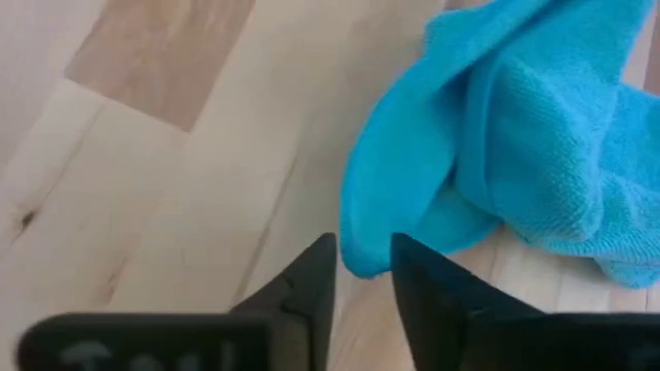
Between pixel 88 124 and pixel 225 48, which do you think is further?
pixel 225 48

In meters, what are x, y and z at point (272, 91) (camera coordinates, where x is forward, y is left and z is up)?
(0.144, 0.025, 0.042)

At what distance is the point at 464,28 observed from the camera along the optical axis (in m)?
0.13

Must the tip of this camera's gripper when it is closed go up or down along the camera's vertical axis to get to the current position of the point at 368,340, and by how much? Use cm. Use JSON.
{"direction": "down", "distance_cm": 5.0}

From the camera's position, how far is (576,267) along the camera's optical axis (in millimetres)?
205

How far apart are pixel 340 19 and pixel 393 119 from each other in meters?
0.07

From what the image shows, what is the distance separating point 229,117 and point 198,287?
6.8 cm

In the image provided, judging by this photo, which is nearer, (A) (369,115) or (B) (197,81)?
(B) (197,81)

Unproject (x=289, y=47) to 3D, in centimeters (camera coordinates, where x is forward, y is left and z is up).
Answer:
(14.9, 1.9, 6.2)

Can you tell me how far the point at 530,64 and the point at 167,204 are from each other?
0.481ft

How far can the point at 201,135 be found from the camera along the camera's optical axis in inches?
5.20

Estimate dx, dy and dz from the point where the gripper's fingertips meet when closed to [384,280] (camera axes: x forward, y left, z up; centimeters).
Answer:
(4.7, -1.4, -2.5)

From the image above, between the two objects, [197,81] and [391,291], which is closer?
[197,81]

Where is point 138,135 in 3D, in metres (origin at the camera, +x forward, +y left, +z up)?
(0.124, 0.072, 0.019)

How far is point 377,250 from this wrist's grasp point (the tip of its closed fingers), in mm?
12

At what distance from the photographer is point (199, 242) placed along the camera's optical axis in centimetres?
12.9

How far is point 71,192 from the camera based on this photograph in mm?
115

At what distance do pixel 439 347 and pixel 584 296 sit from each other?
0.19 meters

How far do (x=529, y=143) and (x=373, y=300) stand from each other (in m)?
0.09

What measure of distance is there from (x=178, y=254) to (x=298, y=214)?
4.9 cm

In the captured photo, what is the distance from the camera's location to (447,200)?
0.15 meters

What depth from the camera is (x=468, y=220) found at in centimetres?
15.7

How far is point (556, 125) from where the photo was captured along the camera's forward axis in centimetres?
12.0

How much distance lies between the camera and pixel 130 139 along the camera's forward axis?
12.3 cm

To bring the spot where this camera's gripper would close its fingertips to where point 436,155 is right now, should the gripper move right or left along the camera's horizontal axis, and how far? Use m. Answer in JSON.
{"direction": "right", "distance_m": 0.032}

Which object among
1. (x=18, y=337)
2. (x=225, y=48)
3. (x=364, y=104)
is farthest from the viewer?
(x=364, y=104)

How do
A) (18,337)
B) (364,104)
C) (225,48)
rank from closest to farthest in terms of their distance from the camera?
(18,337)
(225,48)
(364,104)
